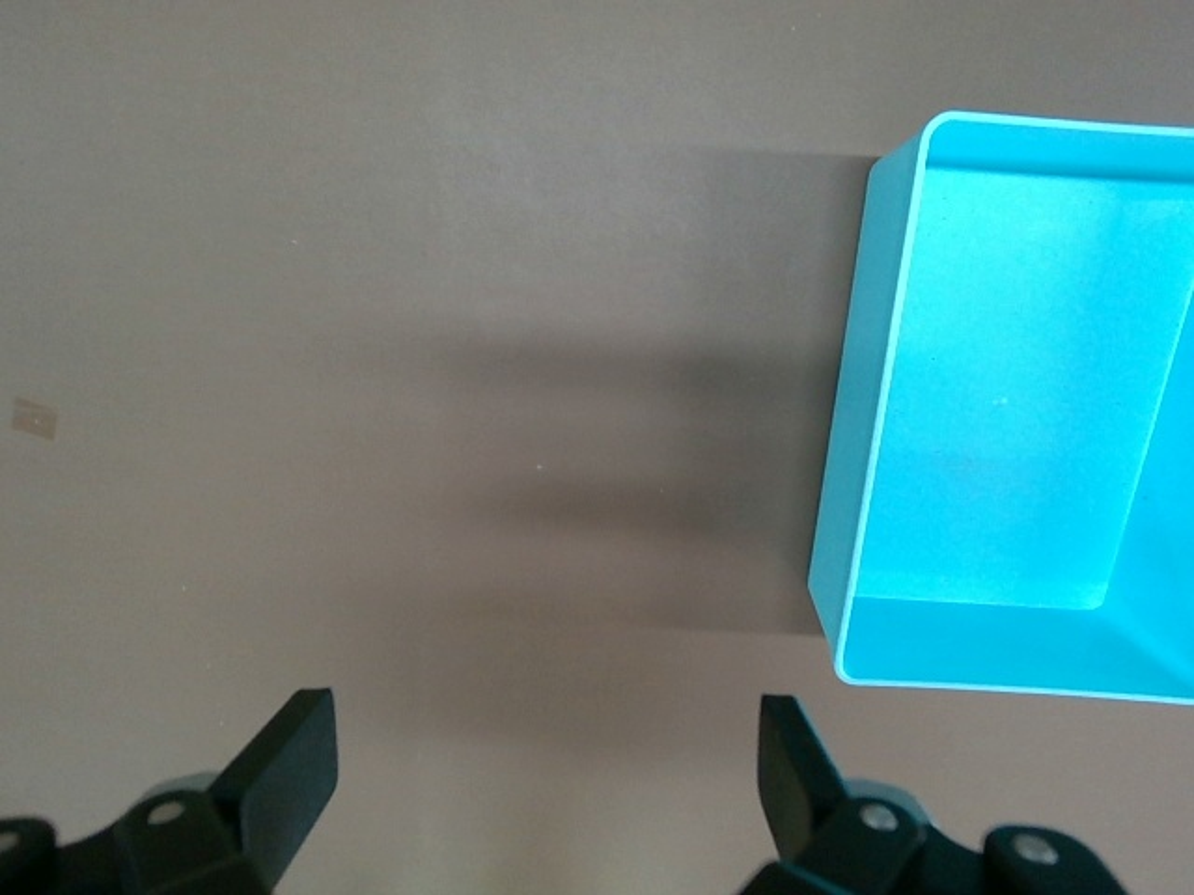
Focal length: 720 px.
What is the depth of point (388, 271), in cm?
47.2
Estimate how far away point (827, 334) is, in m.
0.481
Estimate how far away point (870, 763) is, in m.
0.566
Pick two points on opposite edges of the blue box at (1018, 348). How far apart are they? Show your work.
Real size: about 32.3 cm
Endpoints: (998, 689), (1032, 119)
Size in the image = sqrt((1032 - 998)^2 + (689 - 119)^2) = 571 px
